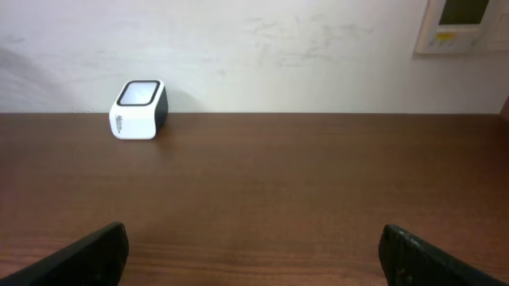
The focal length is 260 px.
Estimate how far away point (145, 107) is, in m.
0.500
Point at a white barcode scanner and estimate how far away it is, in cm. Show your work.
Pixel: (138, 112)
Opposite edges: (110, 110), (167, 110)
Apparent size = 167 - 110 = 57 px
Physical size: about 11.2 cm
Distance from the camera = focal length * physical size / apparent size = 260 * 11.2 / 57 = 51.1 cm
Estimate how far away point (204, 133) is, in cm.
53.5
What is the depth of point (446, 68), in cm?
56.0
